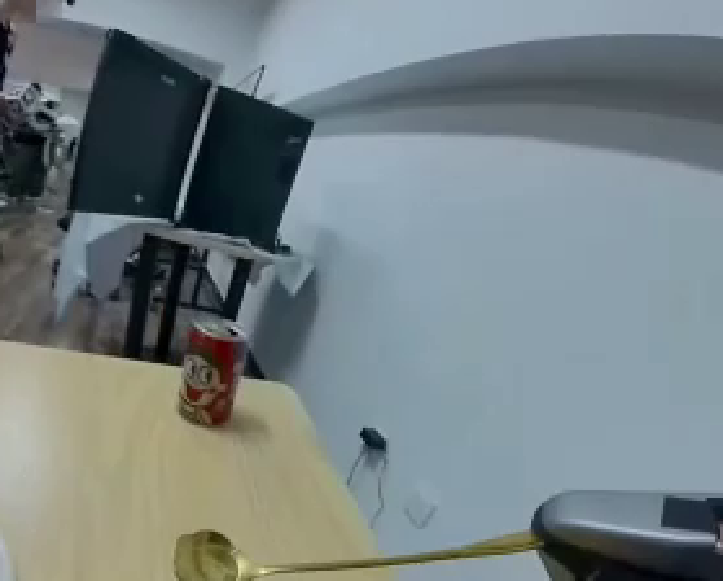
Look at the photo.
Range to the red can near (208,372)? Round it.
Approx. 0.30 m
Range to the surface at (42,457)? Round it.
Approx. 0.20 m
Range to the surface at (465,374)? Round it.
Approx. 0.95 m
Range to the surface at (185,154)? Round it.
Approx. 1.21 m
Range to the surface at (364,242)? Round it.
Approx. 1.50 m
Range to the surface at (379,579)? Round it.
Approx. 0.22 m
